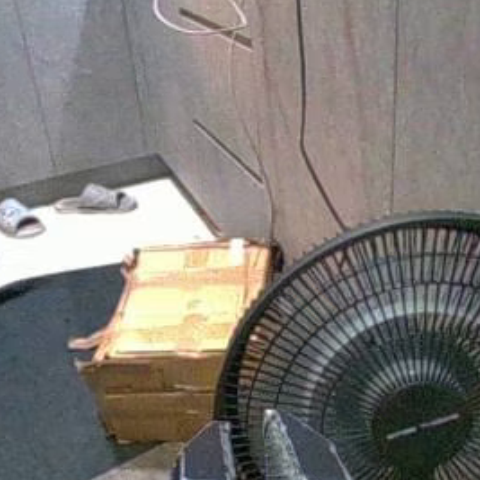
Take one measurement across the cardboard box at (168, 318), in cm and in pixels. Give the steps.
Real size ≈ 40.1 cm
Opposite edges: (119, 439), (199, 244)
Apparent size = √((199 − 119)² + (439 − 244)²) = 211 px
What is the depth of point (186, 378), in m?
1.210
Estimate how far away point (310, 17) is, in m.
1.012
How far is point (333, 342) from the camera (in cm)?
59.7
